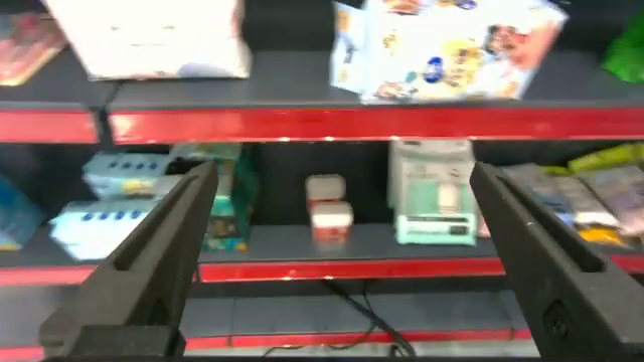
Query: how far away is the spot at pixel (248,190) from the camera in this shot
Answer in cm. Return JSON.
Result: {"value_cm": 69.2}
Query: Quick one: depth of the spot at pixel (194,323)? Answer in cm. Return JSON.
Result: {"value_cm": 90.5}
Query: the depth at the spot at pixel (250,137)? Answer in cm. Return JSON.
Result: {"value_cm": 40.9}
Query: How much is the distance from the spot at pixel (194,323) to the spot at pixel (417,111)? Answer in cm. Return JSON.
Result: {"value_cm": 83.0}
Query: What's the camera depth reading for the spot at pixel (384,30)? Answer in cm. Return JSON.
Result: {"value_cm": 33.8}
